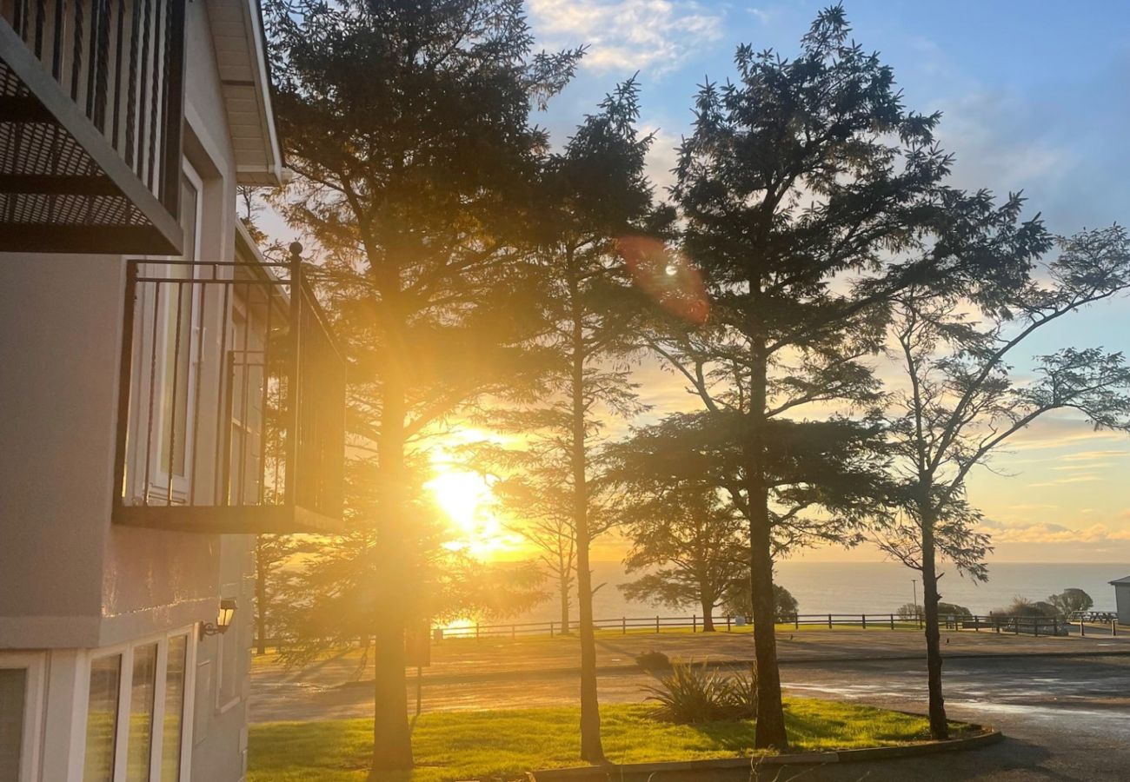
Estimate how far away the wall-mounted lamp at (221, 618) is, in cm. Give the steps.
Opposite edges: (234, 599), (200, 639)
Physical size ≈ 44.7 cm
Size in pixels = √((234 − 200)² + (639 − 599)²) = 52 px
Focal length ≈ 1050 px
Distance from the camera = focal length × physical size / size in pixels = 1050 × 44.7 / 52 = 902.6 cm
